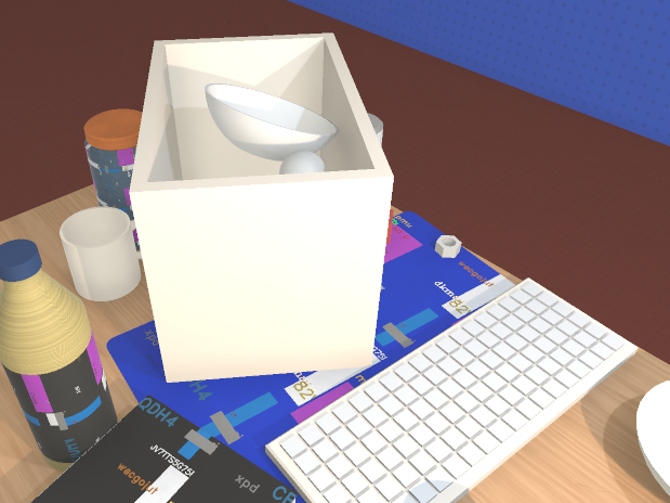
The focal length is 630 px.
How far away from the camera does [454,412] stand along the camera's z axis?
571 millimetres

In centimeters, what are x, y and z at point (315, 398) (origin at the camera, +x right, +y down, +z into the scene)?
(-1.9, 13.8, 59.6)

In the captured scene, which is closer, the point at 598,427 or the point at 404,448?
the point at 404,448

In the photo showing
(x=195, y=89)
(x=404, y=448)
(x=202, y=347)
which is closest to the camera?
(x=404, y=448)

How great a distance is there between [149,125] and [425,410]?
349 millimetres

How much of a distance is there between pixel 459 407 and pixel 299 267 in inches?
7.67

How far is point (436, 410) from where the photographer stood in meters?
0.576

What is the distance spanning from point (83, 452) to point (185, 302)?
0.486ft

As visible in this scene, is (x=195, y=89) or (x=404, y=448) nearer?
(x=404, y=448)

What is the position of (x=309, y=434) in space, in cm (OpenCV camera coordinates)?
(-2.3, 15.7, 54.5)

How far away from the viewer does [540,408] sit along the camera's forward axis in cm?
58.3

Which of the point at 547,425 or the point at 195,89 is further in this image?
the point at 195,89

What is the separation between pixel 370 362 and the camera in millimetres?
626

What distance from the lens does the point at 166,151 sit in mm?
621

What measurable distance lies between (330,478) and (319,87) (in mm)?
441

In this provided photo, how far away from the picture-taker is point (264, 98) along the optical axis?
66.5 centimetres

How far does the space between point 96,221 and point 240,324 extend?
0.813 ft

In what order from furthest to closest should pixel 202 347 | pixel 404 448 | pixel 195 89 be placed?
pixel 195 89
pixel 202 347
pixel 404 448

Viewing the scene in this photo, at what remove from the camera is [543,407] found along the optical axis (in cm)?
58.1

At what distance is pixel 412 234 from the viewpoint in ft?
2.615

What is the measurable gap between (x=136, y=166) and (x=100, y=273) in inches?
8.39

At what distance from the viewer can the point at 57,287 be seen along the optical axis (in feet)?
1.450

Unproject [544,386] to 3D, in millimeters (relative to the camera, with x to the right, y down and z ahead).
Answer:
(192, 124, 600)
